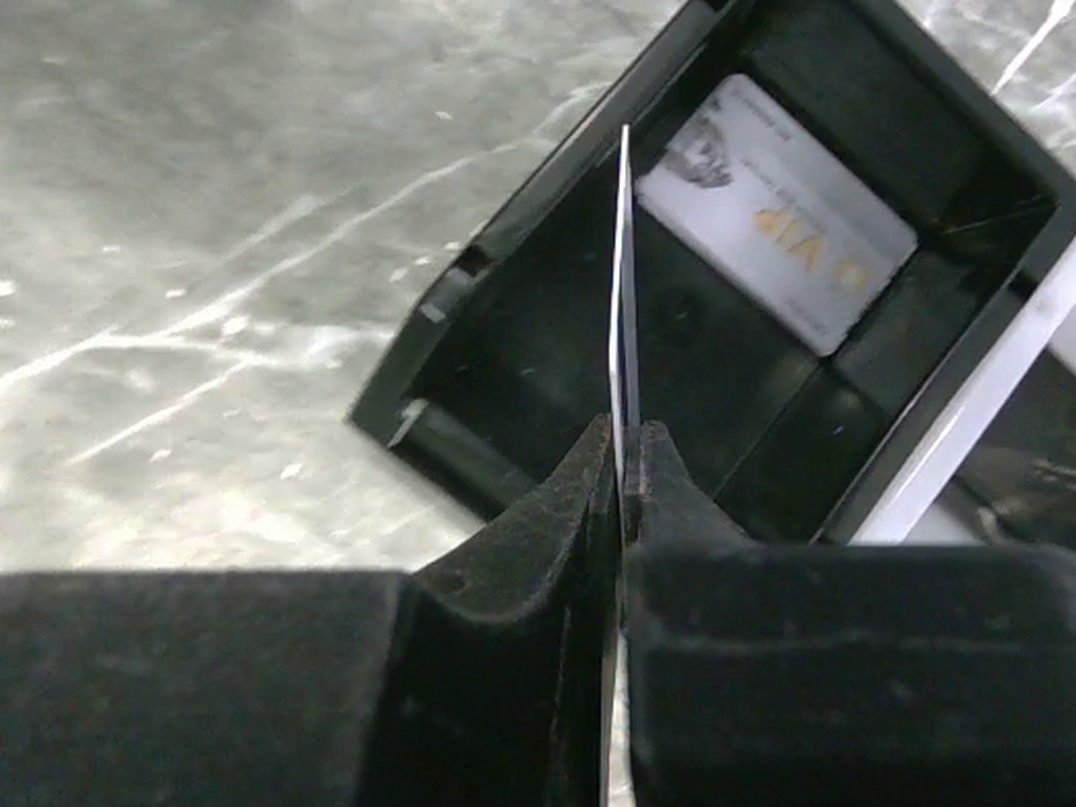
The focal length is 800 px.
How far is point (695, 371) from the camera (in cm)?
27.5
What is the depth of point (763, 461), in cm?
27.0
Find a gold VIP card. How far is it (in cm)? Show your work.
Location: (742, 188)
Opposite edges: (680, 129), (873, 298)
Apparent span = √((873 - 680)² + (298 - 129)²) = 257 px
Actual span ≈ 8.8 cm
Distance = focal length × actual span / apparent span = 800 × 8.8 / 257 = 27.4 cm
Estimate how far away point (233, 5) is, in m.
0.252
